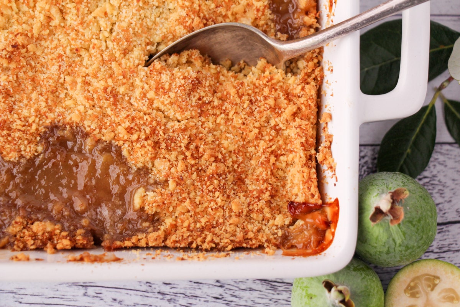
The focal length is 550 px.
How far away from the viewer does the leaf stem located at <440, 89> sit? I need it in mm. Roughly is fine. around 299 millimetres
